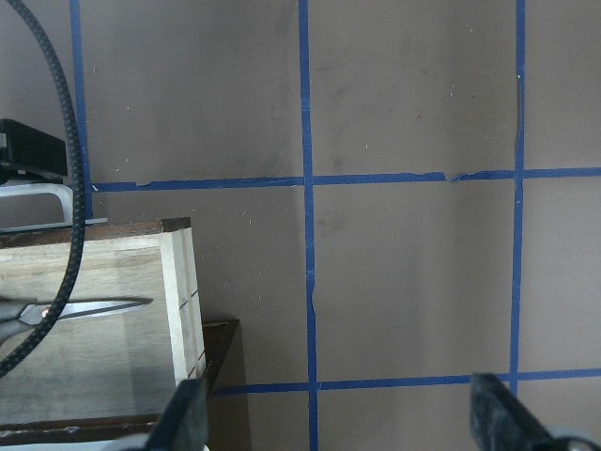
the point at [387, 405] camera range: 51 cm.
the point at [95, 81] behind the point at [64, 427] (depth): 18 cm.
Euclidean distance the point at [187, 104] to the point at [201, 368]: 28 cm.
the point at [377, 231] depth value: 49 cm.
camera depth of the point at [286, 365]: 51 cm.
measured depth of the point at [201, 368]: 35 cm.
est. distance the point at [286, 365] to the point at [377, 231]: 19 cm.
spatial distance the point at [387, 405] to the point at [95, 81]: 49 cm.
